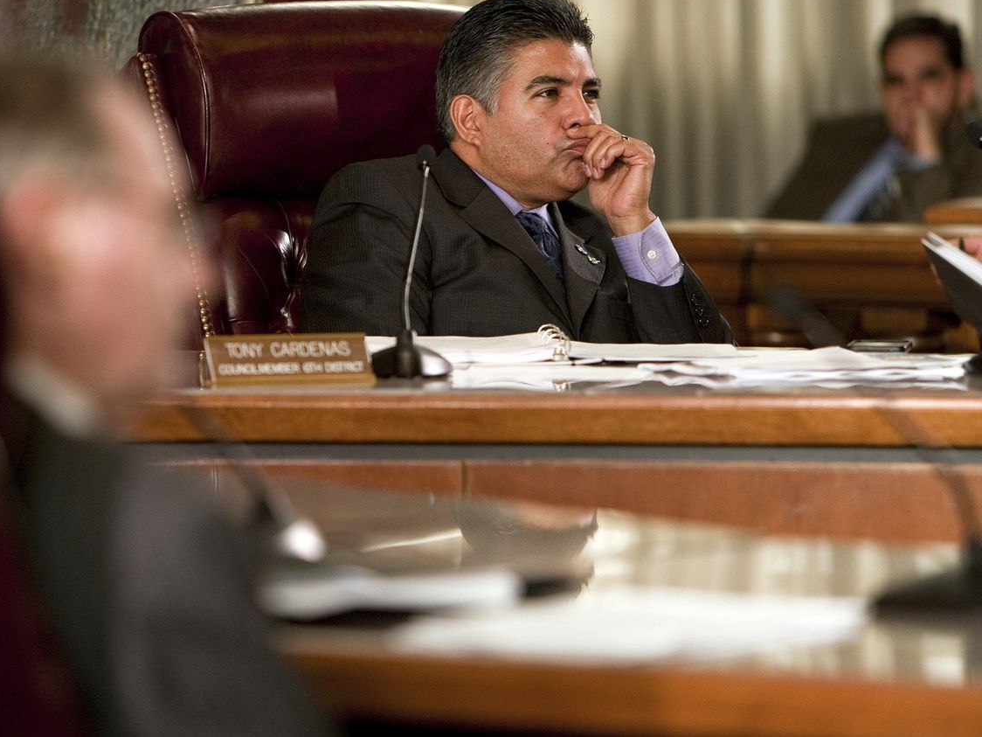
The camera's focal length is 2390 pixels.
By what amount is the dark suit jacket seen at (476, 265) deeper than the surface at (160, 502)? In cm, please. Leave out the unit. 150
By what amount is the burgundy leather chair seen at (284, 126) deeper than the white document seen at (637, 627)? In cm, please. Leave out the unit. 136
By what amount is the black microphone seen at (404, 340) deeper than the surface at (58, 574)? In cm, please. Leave out the unit. 90
By what amount is the surface at (13, 3) deeper than the surface at (98, 104)? In cm, please. Leave out the unit. 171
